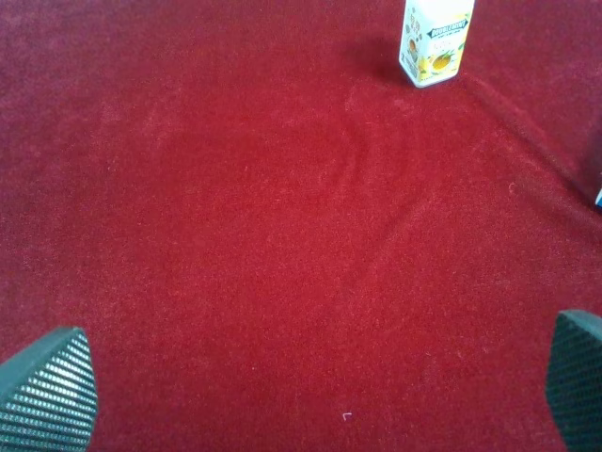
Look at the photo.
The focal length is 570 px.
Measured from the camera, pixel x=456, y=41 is 19 in away.
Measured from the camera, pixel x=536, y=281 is 16 in away.
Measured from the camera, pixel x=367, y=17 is 22 in away.
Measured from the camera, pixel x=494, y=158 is 18 in away.
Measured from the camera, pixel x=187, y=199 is 18 in away.
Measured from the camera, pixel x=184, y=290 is 16 in away.
